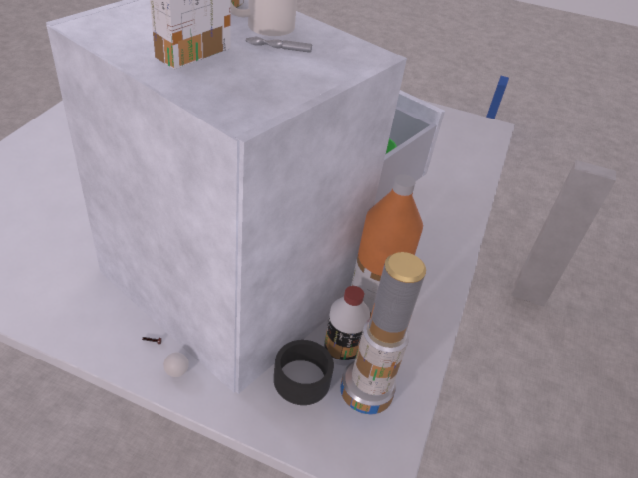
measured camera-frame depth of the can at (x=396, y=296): 75.7 centimetres
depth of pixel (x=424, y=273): 74.9 centimetres
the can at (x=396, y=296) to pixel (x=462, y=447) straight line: 131.2 centimetres
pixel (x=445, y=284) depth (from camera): 114.5 centimetres
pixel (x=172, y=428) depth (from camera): 180.5 centimetres
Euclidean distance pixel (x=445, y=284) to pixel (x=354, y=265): 22.7 centimetres
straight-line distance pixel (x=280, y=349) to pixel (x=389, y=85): 43.8 centimetres
